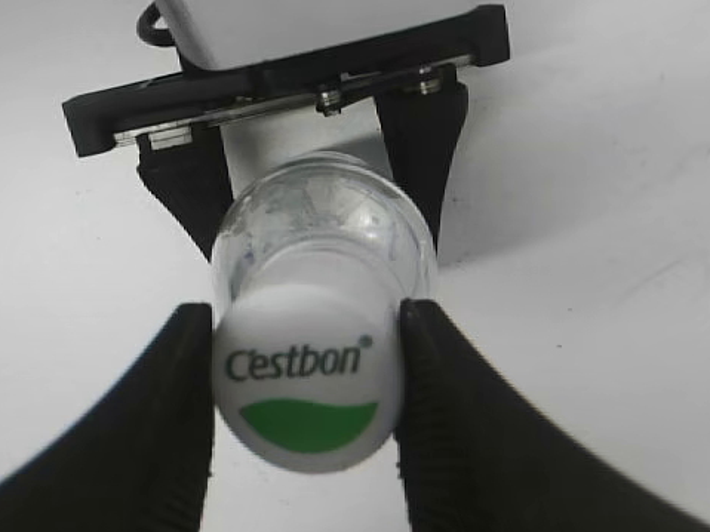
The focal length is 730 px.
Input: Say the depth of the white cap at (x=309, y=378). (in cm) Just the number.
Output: 10.7
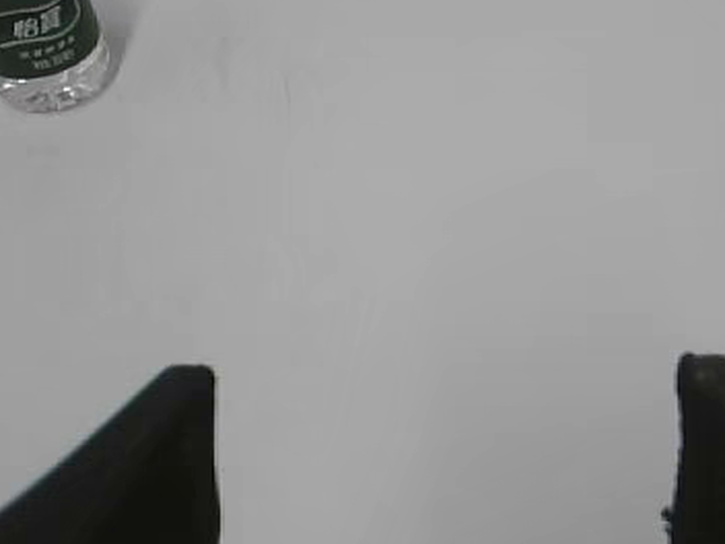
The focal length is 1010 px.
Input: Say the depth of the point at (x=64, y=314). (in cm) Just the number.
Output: 43.7
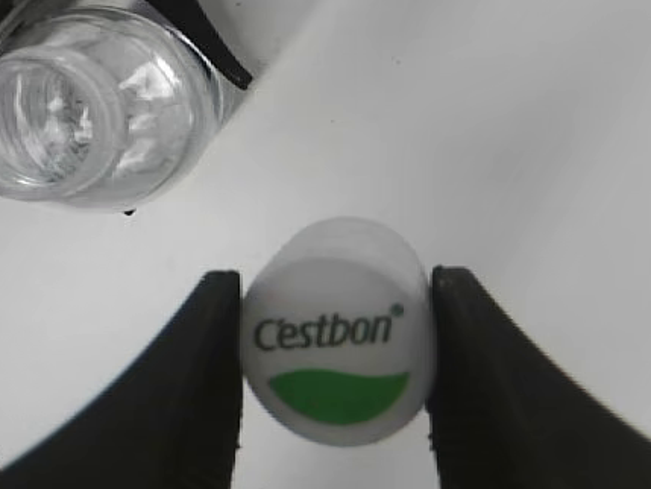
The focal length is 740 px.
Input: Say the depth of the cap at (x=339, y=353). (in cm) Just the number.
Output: 10.6
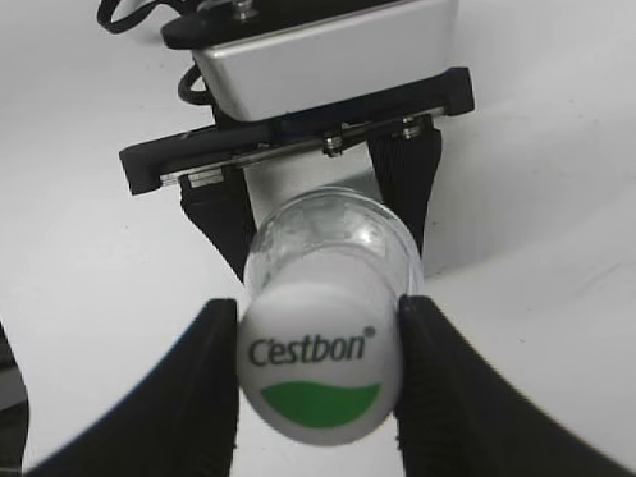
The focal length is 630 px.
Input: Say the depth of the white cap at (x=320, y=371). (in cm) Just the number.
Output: 10.8
